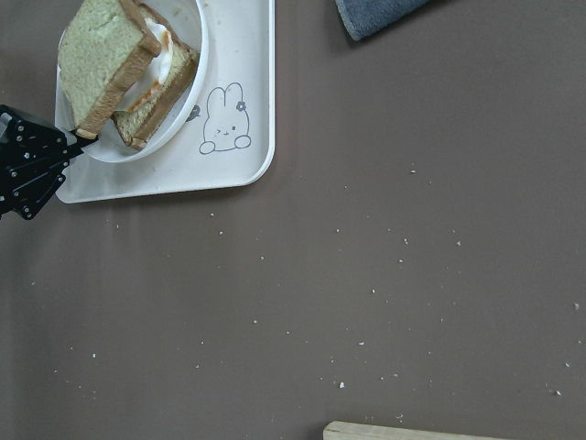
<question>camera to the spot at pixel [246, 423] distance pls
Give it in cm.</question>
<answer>35.9</answer>
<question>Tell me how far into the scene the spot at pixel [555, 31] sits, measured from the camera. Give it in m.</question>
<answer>0.266</answer>
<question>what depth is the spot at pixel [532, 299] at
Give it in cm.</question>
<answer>26.3</answer>
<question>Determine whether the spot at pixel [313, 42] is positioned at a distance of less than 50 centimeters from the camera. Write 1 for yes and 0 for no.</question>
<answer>1</answer>
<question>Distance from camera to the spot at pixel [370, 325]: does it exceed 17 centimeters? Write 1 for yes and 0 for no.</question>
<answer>1</answer>
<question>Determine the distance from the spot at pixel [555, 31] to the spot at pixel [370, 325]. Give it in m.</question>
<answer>0.230</answer>
